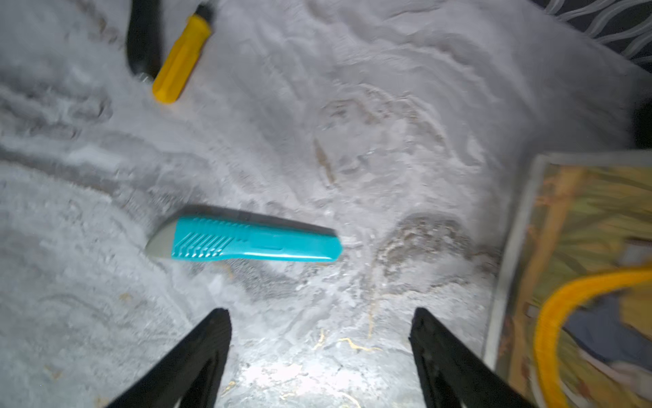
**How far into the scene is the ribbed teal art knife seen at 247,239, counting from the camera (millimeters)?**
About 189 mm from the camera.

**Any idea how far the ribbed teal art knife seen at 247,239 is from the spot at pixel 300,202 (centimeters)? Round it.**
6 cm or so.

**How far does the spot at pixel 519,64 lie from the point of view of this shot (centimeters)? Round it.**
That's 30 cm.

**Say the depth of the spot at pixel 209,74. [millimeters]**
Looks like 206 mm.

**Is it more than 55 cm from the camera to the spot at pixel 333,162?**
No.

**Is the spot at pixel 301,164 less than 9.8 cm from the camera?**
No.

